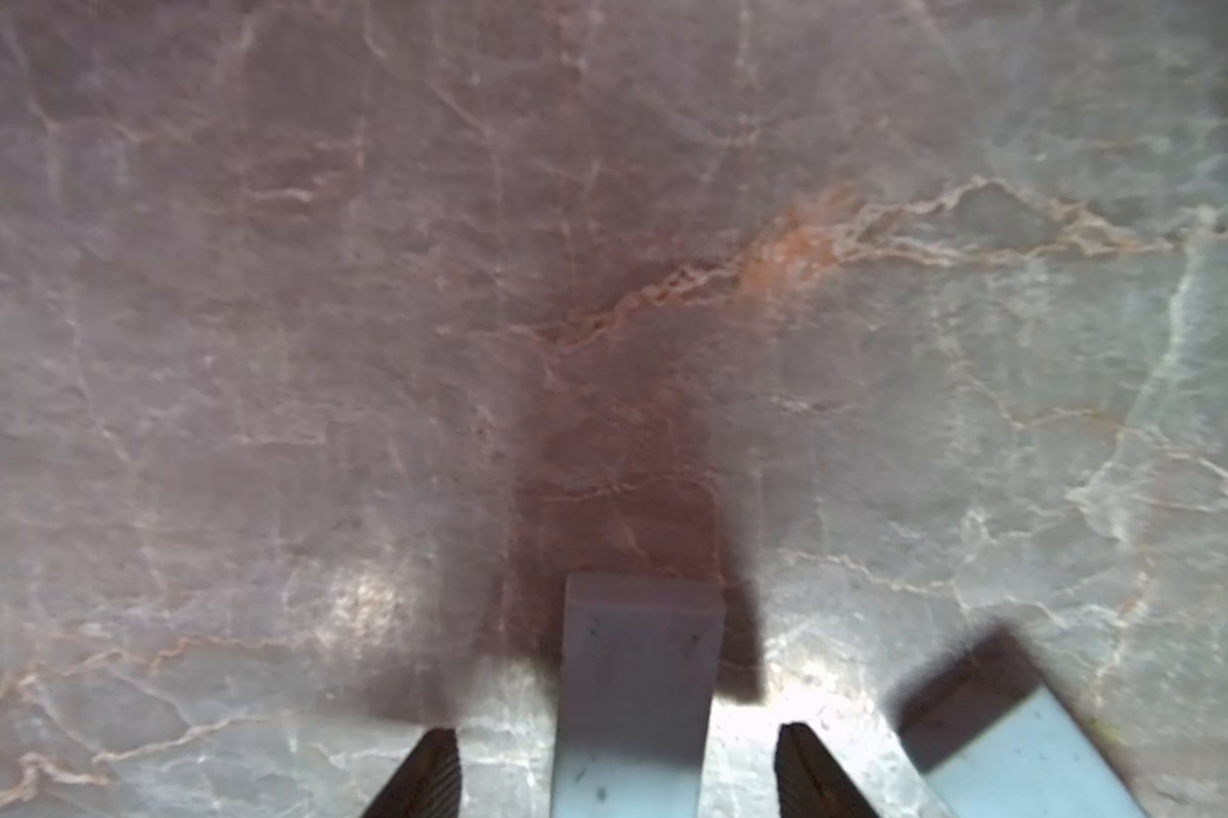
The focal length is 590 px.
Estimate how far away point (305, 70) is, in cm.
8.1
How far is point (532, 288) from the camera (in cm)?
8.8
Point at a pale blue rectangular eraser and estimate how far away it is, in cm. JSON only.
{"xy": [633, 655], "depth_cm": 9.1}
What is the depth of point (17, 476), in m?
0.092
